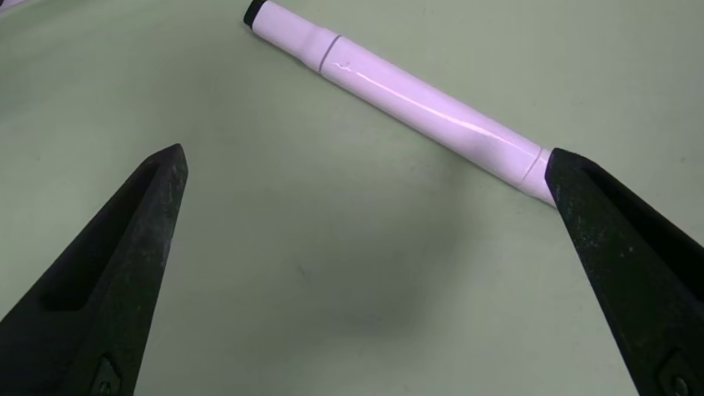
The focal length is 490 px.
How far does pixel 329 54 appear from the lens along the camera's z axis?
0.564 ft

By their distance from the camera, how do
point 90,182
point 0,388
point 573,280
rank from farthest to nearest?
point 90,182 > point 573,280 > point 0,388

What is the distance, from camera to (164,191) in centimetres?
10.4

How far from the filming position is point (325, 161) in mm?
187

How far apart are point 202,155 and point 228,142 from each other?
0.039 feet

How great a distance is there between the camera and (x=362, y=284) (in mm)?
184

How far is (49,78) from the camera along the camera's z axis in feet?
0.668

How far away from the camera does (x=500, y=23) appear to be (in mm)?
180

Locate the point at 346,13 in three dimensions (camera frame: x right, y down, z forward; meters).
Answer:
(-0.002, -0.072, 0.188)

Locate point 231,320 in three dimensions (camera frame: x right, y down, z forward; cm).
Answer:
(-4.8, 4.8, 19.0)

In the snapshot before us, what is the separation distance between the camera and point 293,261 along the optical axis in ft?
0.616

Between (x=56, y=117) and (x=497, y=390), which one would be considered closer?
(x=497, y=390)

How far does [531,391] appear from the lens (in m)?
0.175

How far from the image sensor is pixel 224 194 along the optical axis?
7.56 inches

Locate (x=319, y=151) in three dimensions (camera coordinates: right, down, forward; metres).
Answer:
(-0.013, -0.018, 0.188)

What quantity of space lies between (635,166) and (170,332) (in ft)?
0.605

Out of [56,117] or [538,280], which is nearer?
[538,280]

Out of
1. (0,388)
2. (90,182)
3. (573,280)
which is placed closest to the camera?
(0,388)

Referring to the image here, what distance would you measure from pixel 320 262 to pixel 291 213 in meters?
0.022

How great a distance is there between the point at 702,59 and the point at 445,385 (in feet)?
0.476

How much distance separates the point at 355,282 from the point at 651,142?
11.5cm

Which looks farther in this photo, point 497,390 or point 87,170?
point 87,170

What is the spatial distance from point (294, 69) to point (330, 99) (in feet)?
0.063
